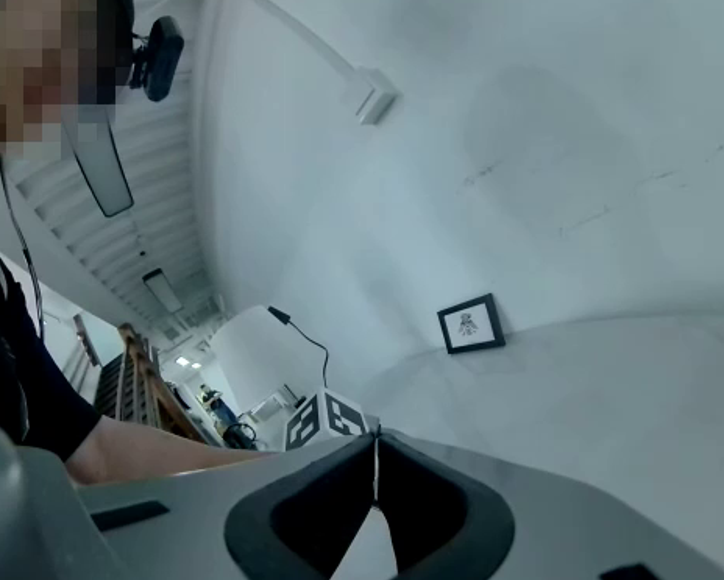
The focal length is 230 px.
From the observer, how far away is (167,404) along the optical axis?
2079mm

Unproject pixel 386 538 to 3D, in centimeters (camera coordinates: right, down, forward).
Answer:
(2.4, 29.8, 19.0)

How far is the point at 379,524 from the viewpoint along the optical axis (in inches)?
8.47

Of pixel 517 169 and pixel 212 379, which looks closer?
pixel 517 169

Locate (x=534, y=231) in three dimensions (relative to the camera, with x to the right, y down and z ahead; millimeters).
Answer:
(291, -108, 342)

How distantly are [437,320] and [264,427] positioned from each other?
401.4 cm

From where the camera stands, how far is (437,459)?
68 mm

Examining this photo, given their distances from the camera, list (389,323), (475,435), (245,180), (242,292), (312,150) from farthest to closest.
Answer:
(242,292), (245,180), (389,323), (312,150), (475,435)

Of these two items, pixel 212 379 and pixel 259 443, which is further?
pixel 212 379

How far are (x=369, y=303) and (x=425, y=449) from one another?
0.698m

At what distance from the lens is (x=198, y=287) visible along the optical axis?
329.5 cm

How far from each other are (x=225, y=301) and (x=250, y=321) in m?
3.089

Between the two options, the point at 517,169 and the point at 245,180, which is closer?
the point at 517,169

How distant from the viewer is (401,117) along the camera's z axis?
0.418 metres

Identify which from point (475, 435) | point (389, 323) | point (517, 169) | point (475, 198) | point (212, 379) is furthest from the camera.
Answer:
point (212, 379)

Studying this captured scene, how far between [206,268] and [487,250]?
3.494 meters

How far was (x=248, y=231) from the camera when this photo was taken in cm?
123.7

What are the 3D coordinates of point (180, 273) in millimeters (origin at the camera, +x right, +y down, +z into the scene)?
(-2375, -269, 2699)

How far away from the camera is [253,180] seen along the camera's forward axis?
3.089ft

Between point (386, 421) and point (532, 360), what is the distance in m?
0.320

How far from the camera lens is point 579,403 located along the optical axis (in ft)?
0.643

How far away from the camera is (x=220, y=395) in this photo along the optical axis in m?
3.329

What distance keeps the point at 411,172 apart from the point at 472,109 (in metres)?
0.170
